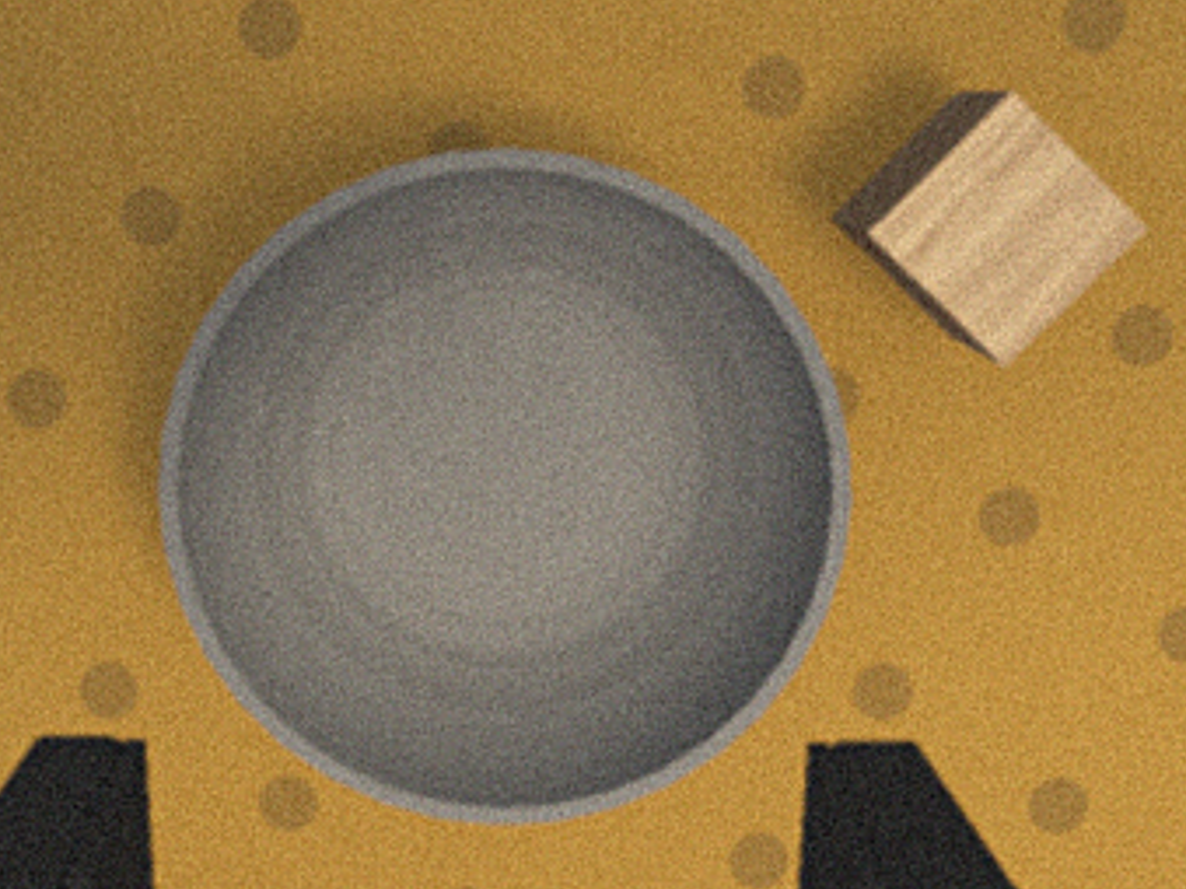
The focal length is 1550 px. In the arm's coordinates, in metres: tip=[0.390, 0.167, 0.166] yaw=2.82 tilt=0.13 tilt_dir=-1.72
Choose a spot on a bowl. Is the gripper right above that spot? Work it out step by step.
Bowl: pixel (505, 488)
Where the gripper would land: (497, 460)
Offset right in the image: about 0.002 m
Offset up in the image: about -0.005 m
Image right, in the arm's axes = (cos(yaw), sin(yaw)) = (cos(2.82), sin(2.82)) = (-0.949, 0.316)
Image up, in the arm's axes = (-sin(yaw), cos(yaw)) = (-0.316, -0.949)
Move = offset right * image right + offset up * image up = 0.002 * (-0.949, 0.316) + (-0.005) * (-0.316, -0.949) = (0.000, 0.005) m
New position = tip + move = (0.390, 0.167) + (0.000, 0.005) = (0.390, 0.172) m
Length of the move = sqrt(0.000^2 + 0.005^2) = 0.005 m
Lined up (within 0.02 m)? 0.005 < 0.02, so yes
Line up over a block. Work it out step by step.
Block: pixel (988, 222)
Where the gripper would land: (497, 460)
Offset right in the image: about 0.079 m
Offset up in the image: about 0.046 m
Image right, in the arm's axes = (cos(yaw), sin(yaw)) = (cos(2.82), sin(2.82)) = (-0.949, 0.316)
Image up, in the arm's axes = (-sin(yaw), cos(yaw)) = (-0.316, -0.949)
Move = offset right * image right + offset up * image up = 0.079 * (-0.949, 0.316) + 0.046 * (-0.316, -0.949) = (-0.090, -0.019) m
New position = tip + move = (0.390, 0.167) + (-0.090, -0.019) = (0.300, 0.148) m
Length of the move = sqrt((-0.090)^2 + (-0.019)^2) = 0.092 m
Already lined up (within 0.02 m)? 0.092 >= 0.02, so no
